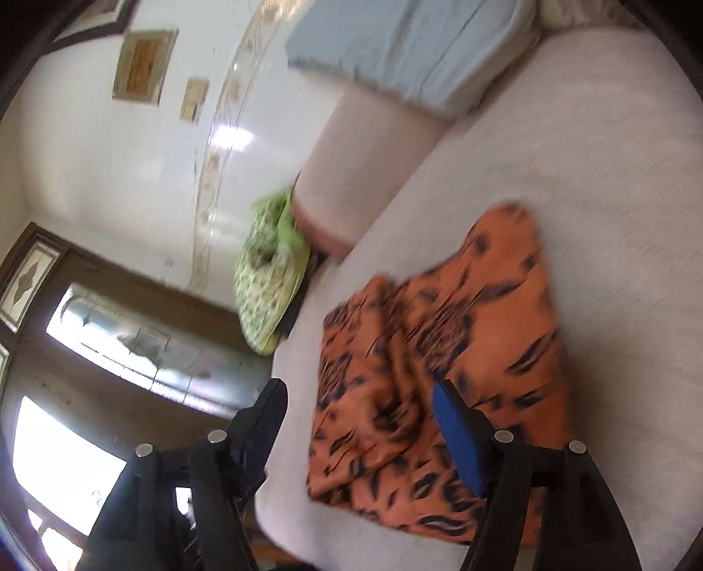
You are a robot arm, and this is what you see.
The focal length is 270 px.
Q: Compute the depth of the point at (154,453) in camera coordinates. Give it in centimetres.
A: 5.7
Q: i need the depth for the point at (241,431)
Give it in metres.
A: 0.074
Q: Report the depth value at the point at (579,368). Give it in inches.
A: 4.5
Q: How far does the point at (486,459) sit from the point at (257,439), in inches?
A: 2.9
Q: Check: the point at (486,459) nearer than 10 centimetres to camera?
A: yes
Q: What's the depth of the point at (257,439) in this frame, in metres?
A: 0.077
